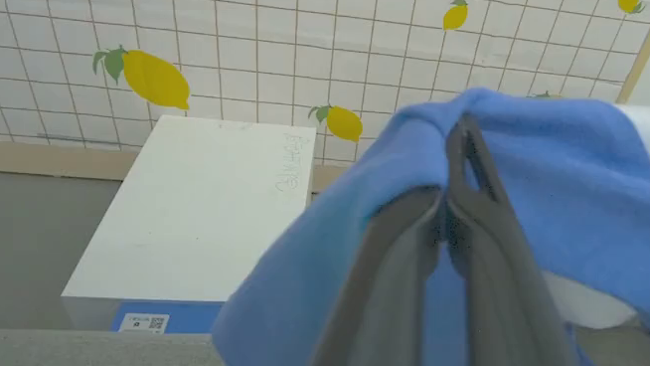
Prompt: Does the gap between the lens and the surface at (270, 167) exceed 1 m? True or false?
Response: false

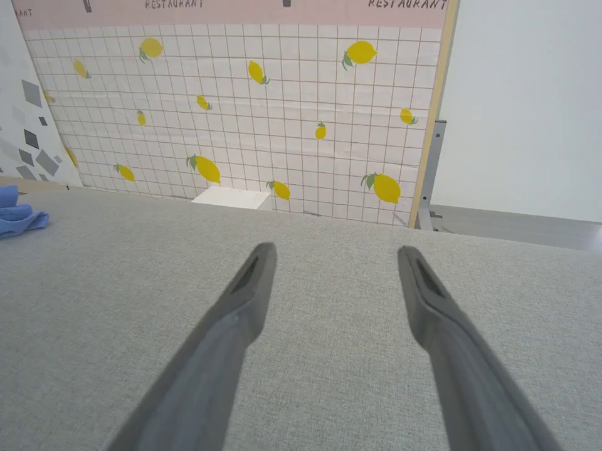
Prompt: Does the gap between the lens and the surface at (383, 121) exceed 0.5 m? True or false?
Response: true

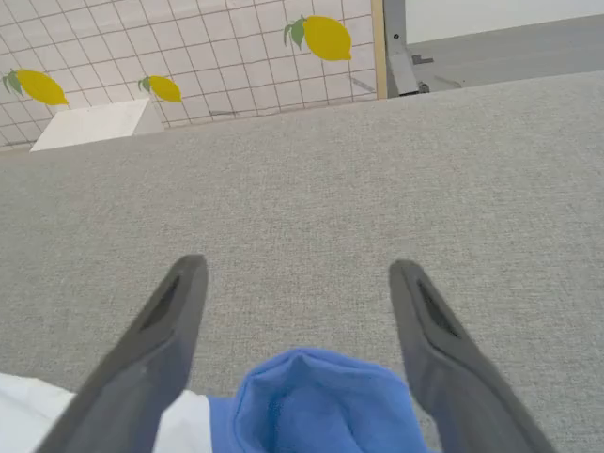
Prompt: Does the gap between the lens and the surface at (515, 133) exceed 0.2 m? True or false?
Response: true

